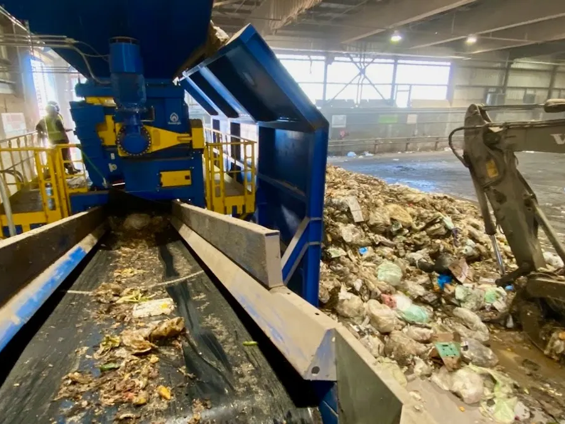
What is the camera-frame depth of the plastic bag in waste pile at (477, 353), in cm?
321.1
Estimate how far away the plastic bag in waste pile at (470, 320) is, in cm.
371.0
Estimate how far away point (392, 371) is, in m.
2.996
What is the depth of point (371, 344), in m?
3.299
